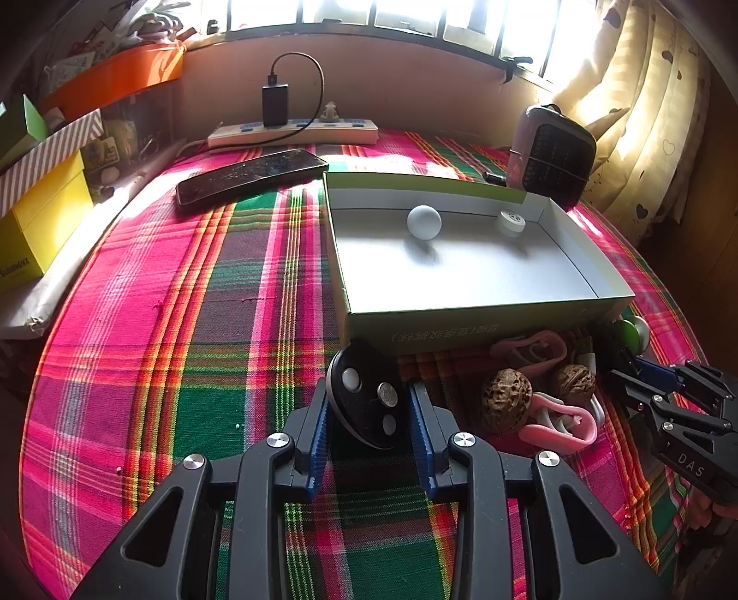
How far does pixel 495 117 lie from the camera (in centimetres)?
47.7

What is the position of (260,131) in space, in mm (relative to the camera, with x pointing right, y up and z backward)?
(-154, 258, -323)

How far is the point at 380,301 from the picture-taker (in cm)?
16.5

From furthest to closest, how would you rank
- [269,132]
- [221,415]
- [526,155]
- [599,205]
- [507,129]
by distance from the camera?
[599,205], [507,129], [269,132], [526,155], [221,415]

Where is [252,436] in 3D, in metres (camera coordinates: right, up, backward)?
(-0.051, -0.054, -0.110)

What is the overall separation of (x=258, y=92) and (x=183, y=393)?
549 millimetres

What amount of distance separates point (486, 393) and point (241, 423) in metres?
0.11

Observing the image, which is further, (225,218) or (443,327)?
(225,218)

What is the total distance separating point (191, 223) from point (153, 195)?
0.370 feet

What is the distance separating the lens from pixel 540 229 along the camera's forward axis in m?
0.26

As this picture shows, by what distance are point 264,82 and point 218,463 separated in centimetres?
59.2

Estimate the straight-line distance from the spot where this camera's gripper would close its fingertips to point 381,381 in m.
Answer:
0.02

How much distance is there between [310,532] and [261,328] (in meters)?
0.10

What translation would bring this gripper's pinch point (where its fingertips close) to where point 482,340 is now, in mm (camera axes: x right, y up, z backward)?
(62, 20, -14)

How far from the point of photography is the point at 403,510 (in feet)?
0.32

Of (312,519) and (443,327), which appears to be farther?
(443,327)

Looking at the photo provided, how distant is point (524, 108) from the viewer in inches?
18.01

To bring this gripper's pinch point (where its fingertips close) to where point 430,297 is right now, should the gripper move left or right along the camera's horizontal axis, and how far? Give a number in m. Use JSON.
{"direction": "right", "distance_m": 0.038}

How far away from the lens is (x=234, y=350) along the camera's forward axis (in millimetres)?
136

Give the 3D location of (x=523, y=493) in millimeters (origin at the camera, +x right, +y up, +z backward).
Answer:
(44, -51, -61)

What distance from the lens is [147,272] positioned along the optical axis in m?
0.16

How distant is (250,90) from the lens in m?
0.38

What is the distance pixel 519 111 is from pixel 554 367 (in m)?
0.64

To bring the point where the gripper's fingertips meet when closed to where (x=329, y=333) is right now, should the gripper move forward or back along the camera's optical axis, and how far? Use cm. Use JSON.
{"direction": "forward", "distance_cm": 1.9}

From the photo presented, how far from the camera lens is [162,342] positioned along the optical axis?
5.14 inches

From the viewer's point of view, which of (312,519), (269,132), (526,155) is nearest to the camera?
(312,519)
